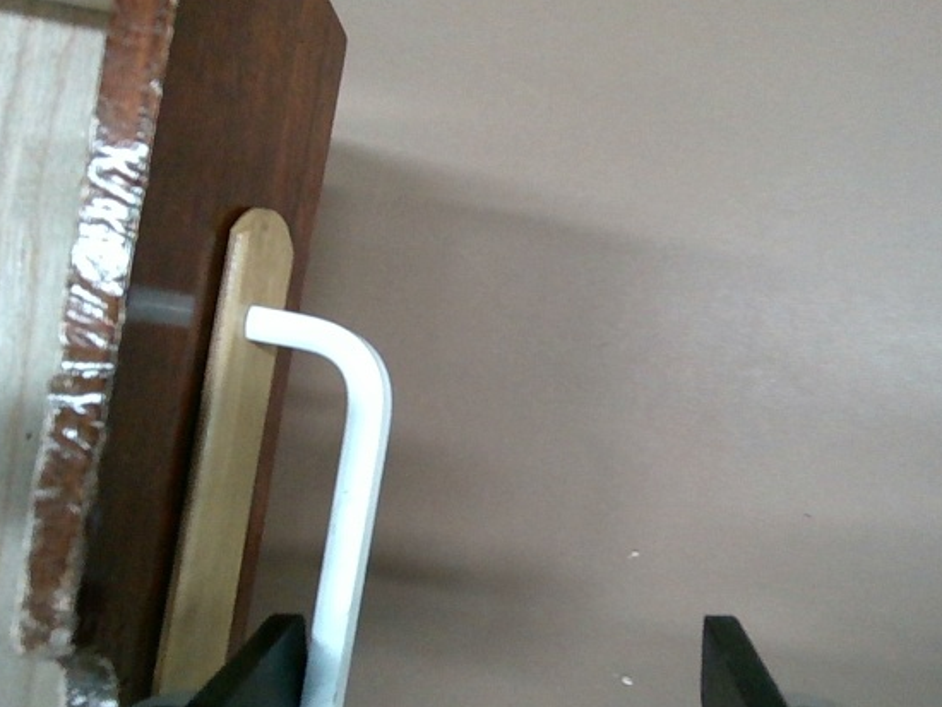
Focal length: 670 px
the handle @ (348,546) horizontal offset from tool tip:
left by 3.2 centimeters
